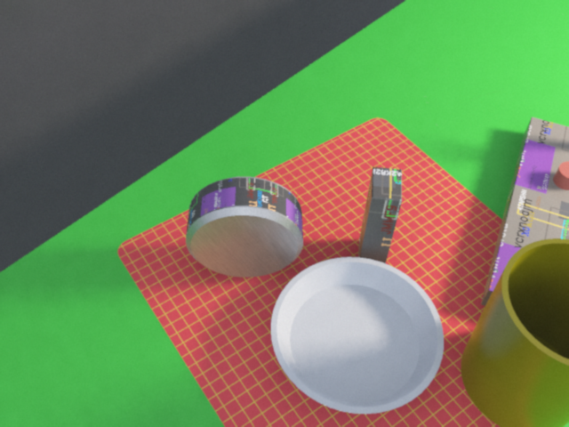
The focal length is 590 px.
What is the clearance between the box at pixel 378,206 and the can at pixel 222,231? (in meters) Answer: 0.045 meters
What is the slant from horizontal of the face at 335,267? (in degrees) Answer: 64°
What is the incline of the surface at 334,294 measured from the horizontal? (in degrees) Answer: 0°
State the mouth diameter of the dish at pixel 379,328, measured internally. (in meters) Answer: 0.111 meters
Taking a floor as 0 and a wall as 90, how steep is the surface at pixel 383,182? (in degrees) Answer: 0°
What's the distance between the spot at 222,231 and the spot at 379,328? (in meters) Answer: 0.133 meters
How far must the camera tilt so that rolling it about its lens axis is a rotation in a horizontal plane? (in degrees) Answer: 39°
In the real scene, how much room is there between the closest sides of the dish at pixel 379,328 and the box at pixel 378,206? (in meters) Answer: 0.005 meters
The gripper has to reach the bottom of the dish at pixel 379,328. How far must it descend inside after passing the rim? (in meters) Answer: 0.017 meters
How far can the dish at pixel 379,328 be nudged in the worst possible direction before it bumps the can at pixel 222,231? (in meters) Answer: 0.011 meters
